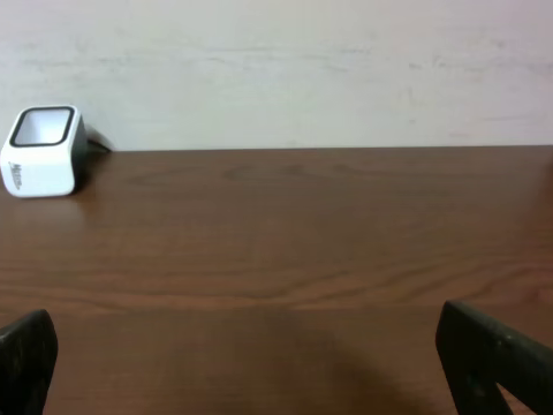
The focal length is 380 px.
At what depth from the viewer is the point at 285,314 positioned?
1.041 ft

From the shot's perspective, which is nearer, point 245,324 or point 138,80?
point 245,324

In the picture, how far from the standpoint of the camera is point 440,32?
1.839ft

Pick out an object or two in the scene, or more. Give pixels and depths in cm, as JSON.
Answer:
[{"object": "pale wall", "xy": [243, 69], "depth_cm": 55.3}]

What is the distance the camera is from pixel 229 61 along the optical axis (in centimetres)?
54.5

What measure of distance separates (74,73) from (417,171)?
52.5 cm

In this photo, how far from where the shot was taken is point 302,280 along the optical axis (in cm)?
35.4

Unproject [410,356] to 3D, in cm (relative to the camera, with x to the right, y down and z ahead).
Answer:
(9.9, 11.1, 28.9)

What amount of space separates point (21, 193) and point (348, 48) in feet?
1.620

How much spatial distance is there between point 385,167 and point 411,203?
0.102 meters

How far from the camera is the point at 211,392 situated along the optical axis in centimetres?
25.2

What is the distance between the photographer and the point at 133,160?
56.3cm

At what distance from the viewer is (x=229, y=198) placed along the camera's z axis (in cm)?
47.7

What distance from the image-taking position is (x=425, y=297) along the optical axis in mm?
342

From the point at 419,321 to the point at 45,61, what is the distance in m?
0.582

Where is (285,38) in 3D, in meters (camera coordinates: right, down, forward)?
(0.011, -0.242, 0.538)

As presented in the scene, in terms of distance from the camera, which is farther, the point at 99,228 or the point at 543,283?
the point at 99,228
